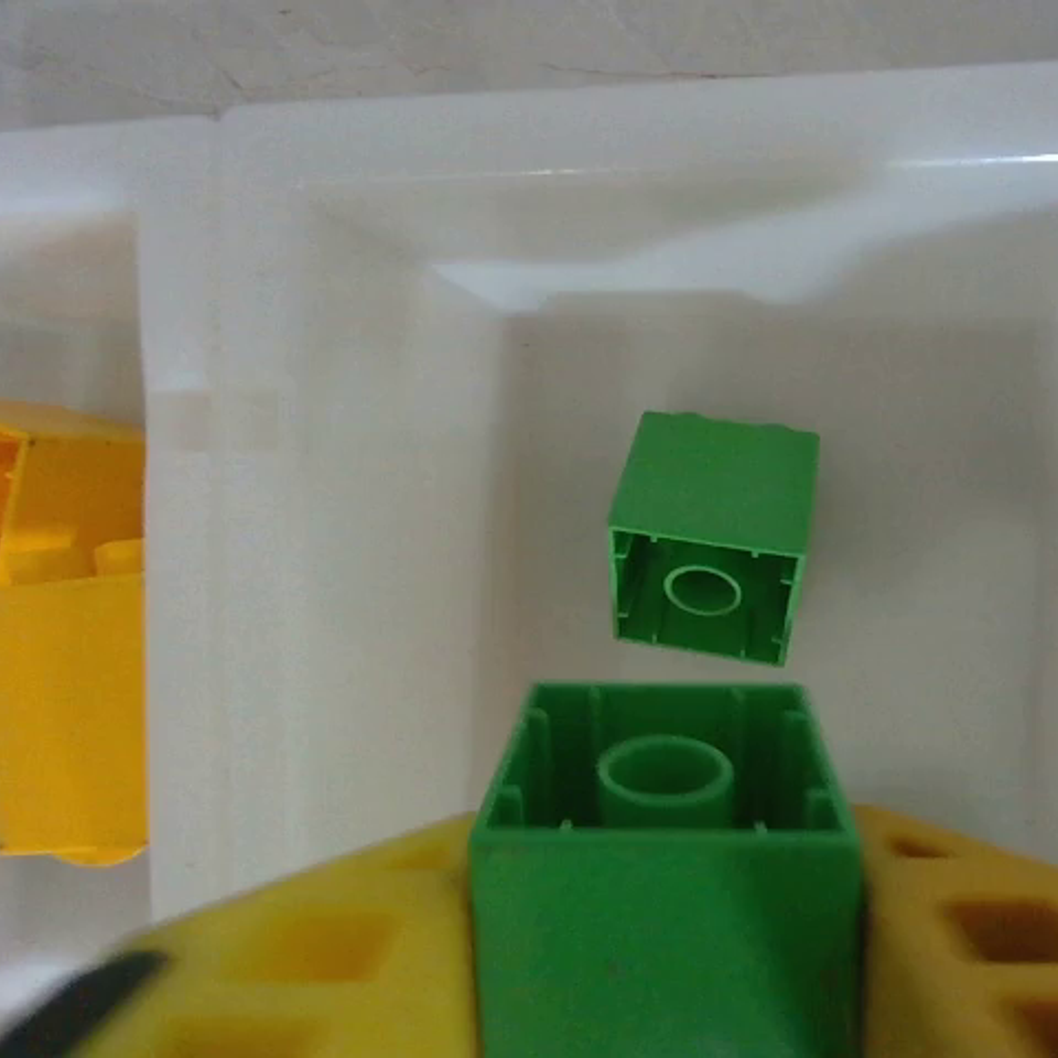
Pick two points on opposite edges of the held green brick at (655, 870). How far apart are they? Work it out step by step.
Actual size ≈ 3.2 cm
Edge pixels: (470, 870), (862, 870)
Size in pixels = 862 - 470 = 392 px
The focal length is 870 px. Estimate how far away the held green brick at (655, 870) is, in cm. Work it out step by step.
Distance from the camera = focal length × actual size / size in pixels = 870 × 3.2 / 392 = 7.1 cm
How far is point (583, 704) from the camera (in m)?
0.098
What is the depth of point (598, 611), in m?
0.170
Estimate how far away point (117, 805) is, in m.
0.117
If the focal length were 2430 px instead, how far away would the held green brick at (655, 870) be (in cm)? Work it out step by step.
Distance from the camera = focal length × actual size / size in pixels = 2430 × 3.2 / 392 = 19.8 cm
